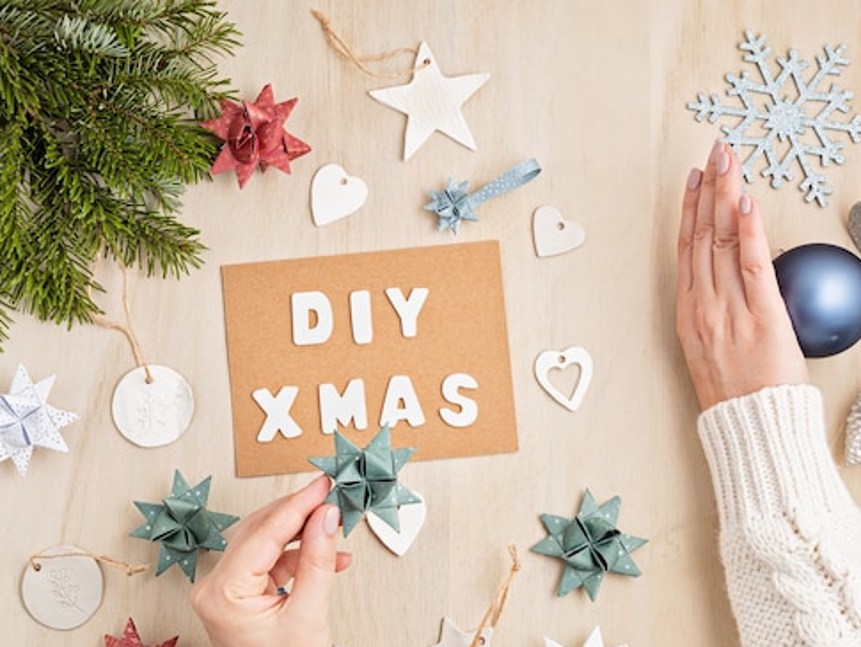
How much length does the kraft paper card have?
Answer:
It's 20cm long.
